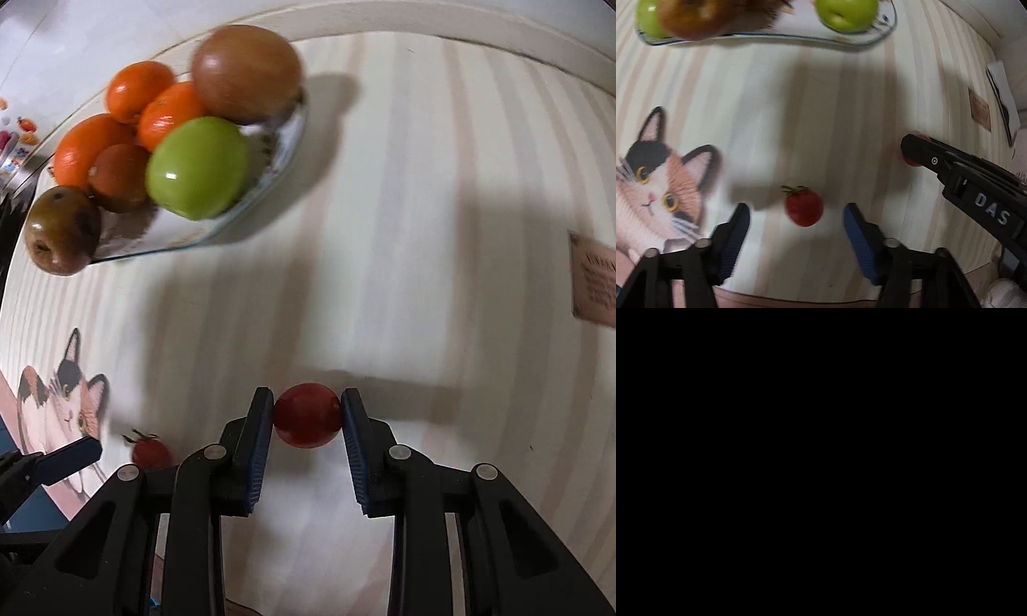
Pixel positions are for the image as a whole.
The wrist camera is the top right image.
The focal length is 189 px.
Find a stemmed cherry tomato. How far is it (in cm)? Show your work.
Position in the image: (803, 207)
Edge pixels: (784, 208), (823, 201)
Apparent span = √((823 - 784)² + (208 - 201)²) = 40 px
Real span ≈ 2.6 cm
Depth = focal length · real span / apparent span = 189 · 2.6 / 40 = 12.3 cm
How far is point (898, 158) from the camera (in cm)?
14.2
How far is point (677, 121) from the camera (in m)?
0.13
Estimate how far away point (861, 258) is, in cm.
7.8
